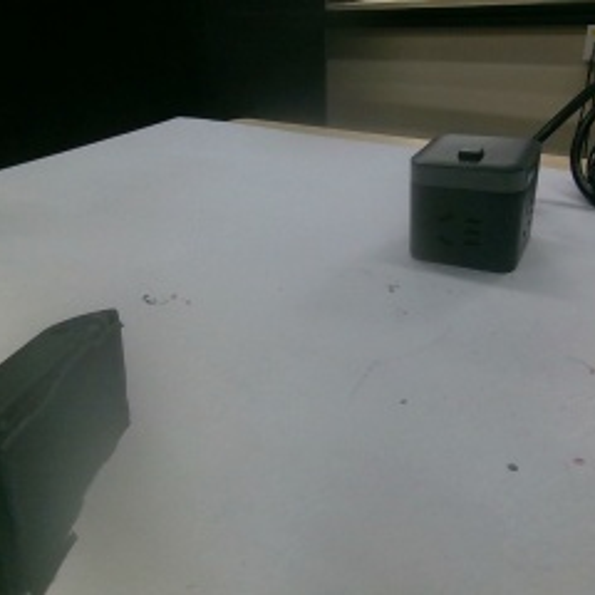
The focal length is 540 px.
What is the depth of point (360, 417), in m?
0.201
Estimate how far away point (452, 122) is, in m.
1.603
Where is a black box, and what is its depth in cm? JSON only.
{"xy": [474, 172], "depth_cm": 26.5}
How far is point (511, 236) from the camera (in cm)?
27.4
